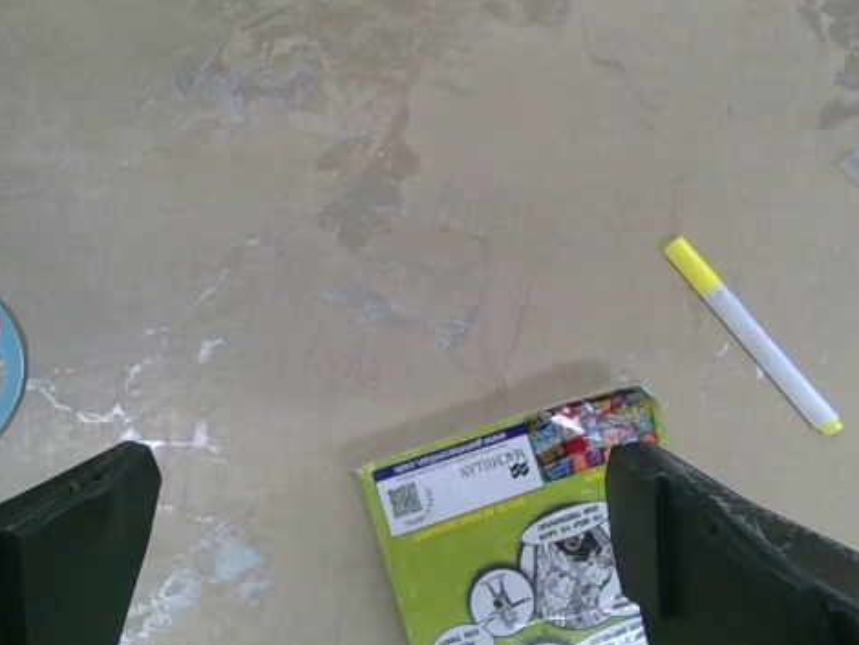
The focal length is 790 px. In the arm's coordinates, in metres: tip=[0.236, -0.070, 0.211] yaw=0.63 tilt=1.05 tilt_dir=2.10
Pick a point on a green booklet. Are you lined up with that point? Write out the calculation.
Green booklet: at (487, 510)
Going straight down, the gripper lands at: (329, 480)
Error right in the image ≈ 0.063 m
Error up in the image ≈ -0.012 m
Image right, in the arm's axes = (cos(yaw), sin(yaw)) = (cos(0.63), sin(0.63)) = (0.808, 0.589)
Image up, in the arm's axes = (-sin(yaw), cos(yaw)) = (-0.589, 0.808)
Move = error right · image right + error up · image up = 0.063 · (0.808, 0.589) + (-0.012) · (-0.589, 0.808) = (0.058, 0.027) m
New position = tip + move = (0.236, -0.070) + (0.058, 0.027) = (0.294, -0.043) m
Distance to move = √(0.058² + 0.027²) = 0.064 m
Lined up (within 0.02 m)? 0.064 ≥ 0.02, so no
